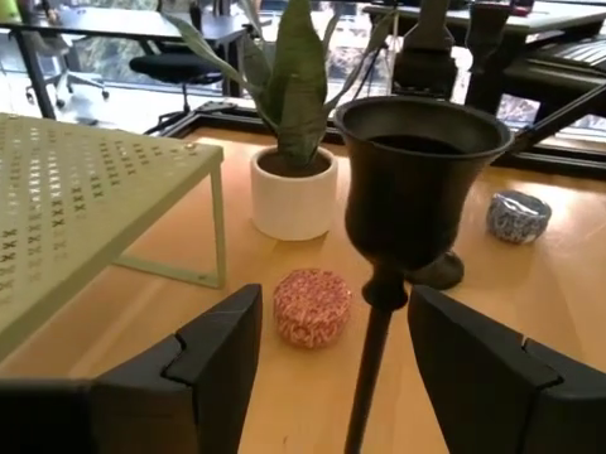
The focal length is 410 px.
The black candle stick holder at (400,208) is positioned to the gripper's right.
